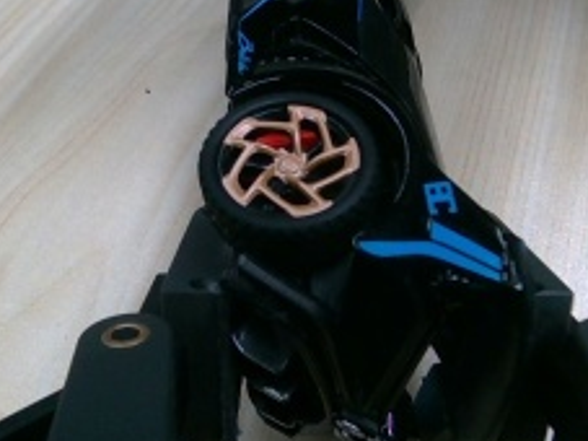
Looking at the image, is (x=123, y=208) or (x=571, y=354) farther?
(x=123, y=208)

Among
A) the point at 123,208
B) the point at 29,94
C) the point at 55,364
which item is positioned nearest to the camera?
the point at 55,364

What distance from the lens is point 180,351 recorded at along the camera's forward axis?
70 mm

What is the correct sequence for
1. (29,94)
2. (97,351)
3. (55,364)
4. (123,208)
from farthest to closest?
(29,94) > (123,208) > (55,364) > (97,351)

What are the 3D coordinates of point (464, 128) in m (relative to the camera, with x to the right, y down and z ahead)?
(0.047, -0.025, 0.154)

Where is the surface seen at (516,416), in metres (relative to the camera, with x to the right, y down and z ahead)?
(0.029, 0.025, 0.073)

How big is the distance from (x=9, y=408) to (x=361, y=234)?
0.094m

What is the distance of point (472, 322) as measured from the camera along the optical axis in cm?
7.3

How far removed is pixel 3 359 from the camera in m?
0.126

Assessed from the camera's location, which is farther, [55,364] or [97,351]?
[55,364]

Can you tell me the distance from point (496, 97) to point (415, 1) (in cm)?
4.8

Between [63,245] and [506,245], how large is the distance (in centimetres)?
11.0

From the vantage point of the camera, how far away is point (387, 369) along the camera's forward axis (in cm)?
7.5

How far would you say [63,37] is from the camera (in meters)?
0.184

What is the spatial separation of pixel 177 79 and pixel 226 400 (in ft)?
0.393

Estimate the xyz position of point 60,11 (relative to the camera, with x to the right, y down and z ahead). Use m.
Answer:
(-0.081, -0.072, 0.192)

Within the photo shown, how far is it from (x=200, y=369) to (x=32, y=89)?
13.5cm

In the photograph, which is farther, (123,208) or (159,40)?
(159,40)

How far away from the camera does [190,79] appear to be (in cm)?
17.1

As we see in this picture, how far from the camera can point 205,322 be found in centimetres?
7.0

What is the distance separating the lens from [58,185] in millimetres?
152

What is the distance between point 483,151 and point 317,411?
0.095m

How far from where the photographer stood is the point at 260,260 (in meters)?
0.073
